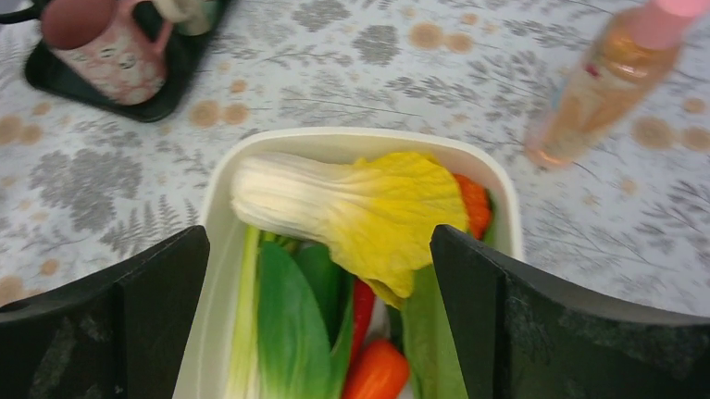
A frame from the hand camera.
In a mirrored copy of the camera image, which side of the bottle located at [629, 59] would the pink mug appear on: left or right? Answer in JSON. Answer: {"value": "right"}
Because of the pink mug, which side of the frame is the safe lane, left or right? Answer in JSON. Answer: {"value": "right"}
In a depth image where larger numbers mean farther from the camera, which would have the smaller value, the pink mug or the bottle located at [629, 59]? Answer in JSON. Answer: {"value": "the bottle"}
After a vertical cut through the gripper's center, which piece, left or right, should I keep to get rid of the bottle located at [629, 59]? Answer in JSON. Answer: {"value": "left"}
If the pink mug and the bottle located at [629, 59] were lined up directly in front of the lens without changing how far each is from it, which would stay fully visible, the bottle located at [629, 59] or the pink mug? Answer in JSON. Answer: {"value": "the bottle"}
